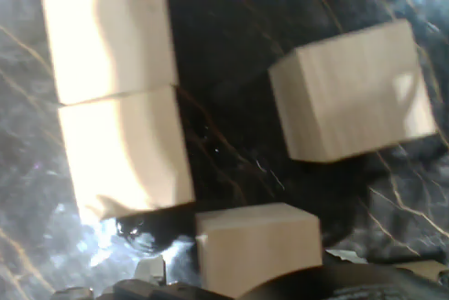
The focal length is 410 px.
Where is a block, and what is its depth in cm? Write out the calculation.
Location: (350, 88)
Edges: (335, 36), (366, 152)
Span in pixels = sqrt((366 - 335)^2 + (152 - 36)^2) = 120 px
Actual span ≈ 6.0 cm
Distance = focal length * actual span / span in pixels = 410 * 6.0 / 120 = 20.5 cm
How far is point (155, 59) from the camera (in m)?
0.207
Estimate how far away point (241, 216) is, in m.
0.235
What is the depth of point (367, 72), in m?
0.209
